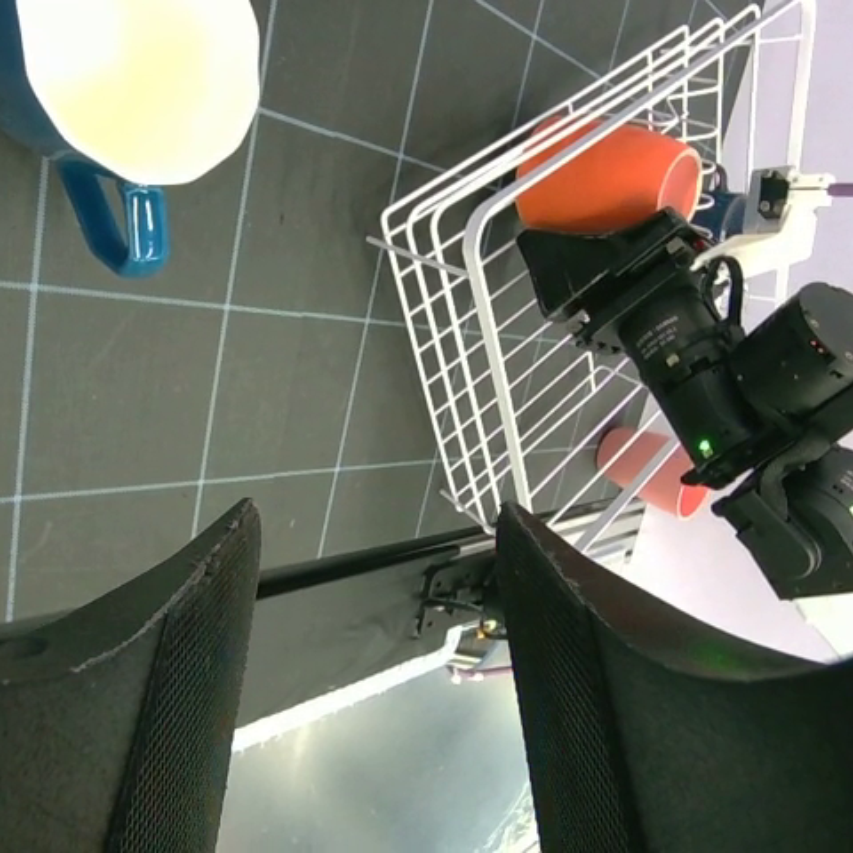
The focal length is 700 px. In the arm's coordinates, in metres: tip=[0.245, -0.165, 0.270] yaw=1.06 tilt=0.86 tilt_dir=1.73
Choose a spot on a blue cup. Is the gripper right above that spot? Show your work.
Blue cup: pixel (135, 249)
Going straight down, the gripper lands at: (7, 314)
Error right in the image: about 0.022 m
Error up in the image: about 0.038 m
Image right, in the arm's axes = (cos(yaw), sin(yaw)) = (cos(1.06), sin(1.06)) = (0.489, 0.872)
Image up, in the arm's axes = (-sin(yaw), cos(yaw)) = (-0.872, 0.489)
Move = error right * image right + error up * image up = 0.022 * (0.489, 0.872) + 0.038 * (-0.872, 0.489) = (-0.022, 0.038) m
Target = tip + move = (0.245, -0.165) + (-0.022, 0.038) = (0.223, -0.127) m
Length of the move = sqrt((-0.022)^2 + 0.038^2) = 0.044 m
Lined up (within 0.02 m)? 0.044 >= 0.02, so no
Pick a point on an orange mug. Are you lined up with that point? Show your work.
Orange mug: pixel (637, 173)
Going straight down, the gripper lands at: (7, 314)
Error right in the image: about 0.346 m
Error up in the image: about 0.058 m
Image right, in the arm's axes = (cos(yaw), sin(yaw)) = (cos(1.06), sin(1.06)) = (0.489, 0.872)
Image up, in the arm's axes = (-sin(yaw), cos(yaw)) = (-0.872, 0.489)
Move = error right * image right + error up * image up = 0.346 * (0.489, 0.872) + 0.058 * (-0.872, 0.489) = (0.119, 0.330) m
Target = tip + move = (0.245, -0.165) + (0.119, 0.330) = (0.364, 0.165) m
Length of the move = sqrt(0.119^2 + 0.330^2) = 0.351 m
Lined up (within 0.02 m)? 0.351 >= 0.02, so no
